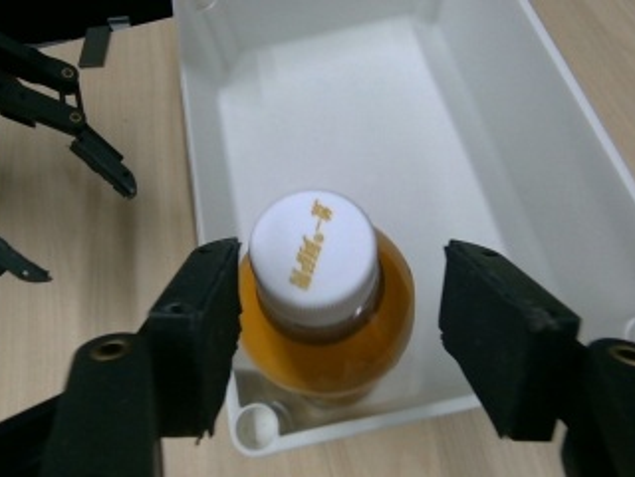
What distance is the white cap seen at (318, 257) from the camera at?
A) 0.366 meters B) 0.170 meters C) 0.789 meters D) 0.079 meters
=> D
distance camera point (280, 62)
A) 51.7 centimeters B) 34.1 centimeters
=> B
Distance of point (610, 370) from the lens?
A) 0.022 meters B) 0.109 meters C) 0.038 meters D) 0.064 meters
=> D
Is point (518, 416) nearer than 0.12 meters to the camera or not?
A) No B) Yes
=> B
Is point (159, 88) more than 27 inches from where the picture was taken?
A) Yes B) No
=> B
